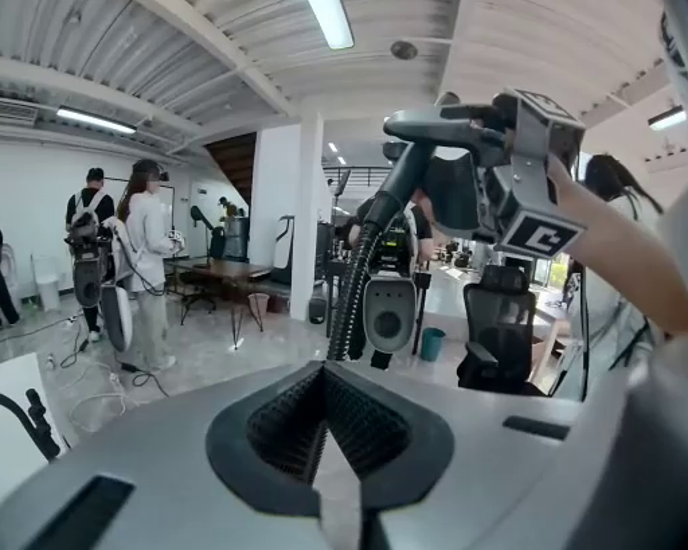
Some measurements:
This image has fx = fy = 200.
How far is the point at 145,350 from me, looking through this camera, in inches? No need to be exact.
about 46 inches
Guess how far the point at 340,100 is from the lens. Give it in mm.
about 2014 millimetres
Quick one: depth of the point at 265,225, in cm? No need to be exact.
about 293 centimetres
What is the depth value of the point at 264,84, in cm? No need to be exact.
about 160 centimetres
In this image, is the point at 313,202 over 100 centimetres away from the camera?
yep
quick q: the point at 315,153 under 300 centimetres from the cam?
yep
